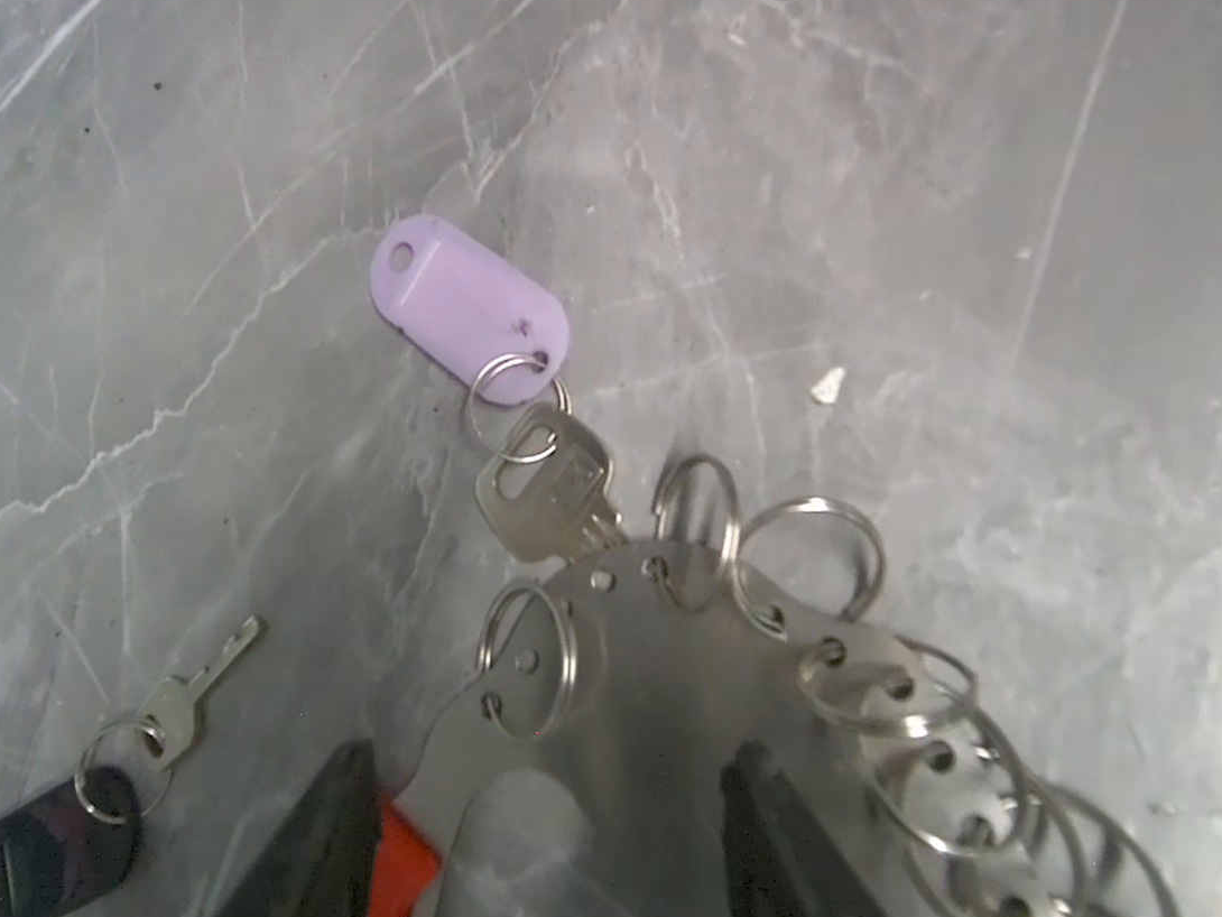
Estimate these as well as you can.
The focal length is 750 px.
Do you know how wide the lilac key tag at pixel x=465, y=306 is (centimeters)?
2.3 centimeters
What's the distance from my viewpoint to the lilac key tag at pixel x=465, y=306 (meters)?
0.146 meters
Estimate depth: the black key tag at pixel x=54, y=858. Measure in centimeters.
15.2 centimeters
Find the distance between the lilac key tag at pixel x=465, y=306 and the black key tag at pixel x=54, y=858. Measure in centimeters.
13.3 centimeters
